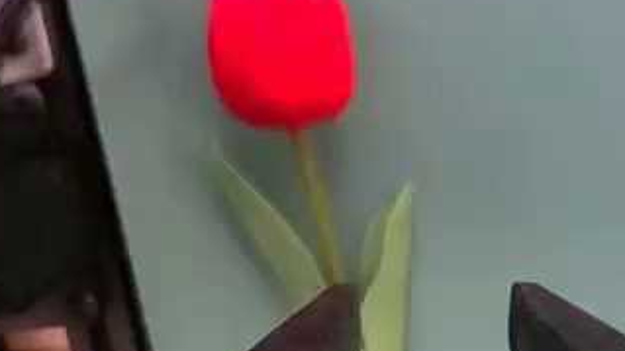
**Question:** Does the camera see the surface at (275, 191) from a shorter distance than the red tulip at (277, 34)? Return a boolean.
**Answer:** False

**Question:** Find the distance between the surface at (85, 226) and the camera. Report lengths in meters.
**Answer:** It's 0.168 meters away.

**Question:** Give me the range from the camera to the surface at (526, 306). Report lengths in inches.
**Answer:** It's about 3.6 inches away.

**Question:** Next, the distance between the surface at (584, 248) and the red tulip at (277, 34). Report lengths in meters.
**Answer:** It comes to 0.100 meters.

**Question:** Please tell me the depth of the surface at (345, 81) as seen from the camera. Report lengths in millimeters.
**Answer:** Maybe 156 millimeters.

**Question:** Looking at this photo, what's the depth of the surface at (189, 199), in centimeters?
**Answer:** Around 18.3 centimeters.

